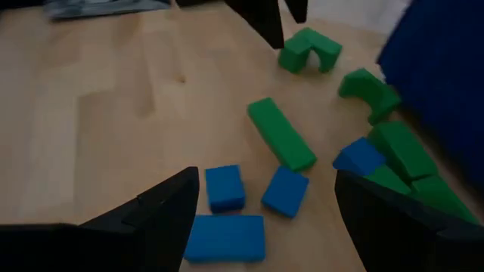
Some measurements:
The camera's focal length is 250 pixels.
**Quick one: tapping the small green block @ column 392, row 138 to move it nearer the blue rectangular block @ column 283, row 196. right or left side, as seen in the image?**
Right.

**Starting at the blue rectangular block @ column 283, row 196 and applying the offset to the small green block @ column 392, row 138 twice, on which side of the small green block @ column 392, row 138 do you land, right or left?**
Right.

